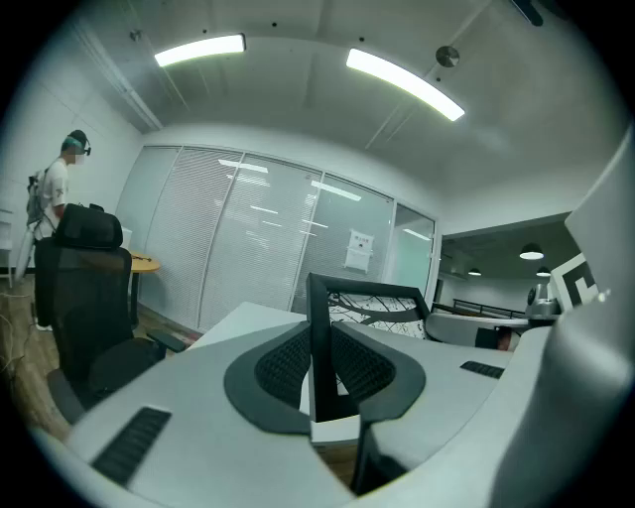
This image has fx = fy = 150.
What's the camera's distance to pixel (237,304)? Report lengths in metres.
Answer:
1.68 meters
Which has the larger distance to the camera, pixel (243,303) or pixel (329,286)?
Answer:
pixel (243,303)
i need the depth for pixel (189,263)
Report lengths in metres.
Answer:
1.58 meters
Estimate the distance from the camera to pixel (435,308). Report lengths in metres.
Answer:
2.21 meters
Depth estimate for pixel (266,146), please. Report lengths in metres.
Answer:
1.88 meters
How much distance lies between pixel (435,308) and pixel (237,304), point to point? Report lengths in metres.
Answer:
3.16 meters
Work out how far pixel (213,162) is from the camera's viewpoint. Report lengths in metres.
Answer:
1.70 meters
Can you estimate how far pixel (329,286) is from pixel (189,263)? Report lengths in metres.
Answer:
2.23 meters
